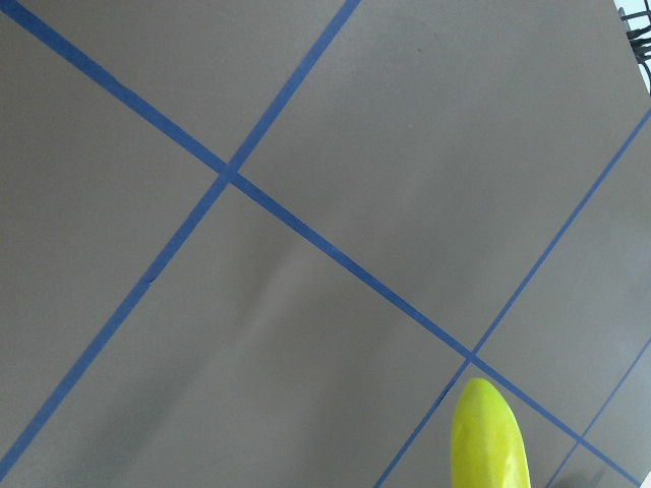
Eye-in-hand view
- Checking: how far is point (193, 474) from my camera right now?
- 45.4 cm
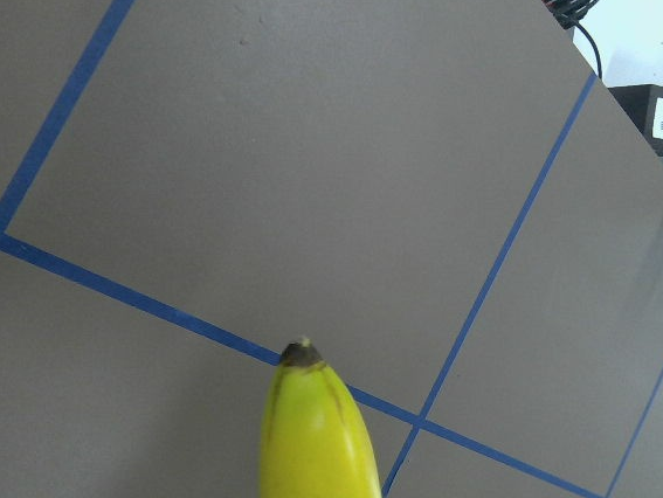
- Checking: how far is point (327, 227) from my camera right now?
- 43.0 cm
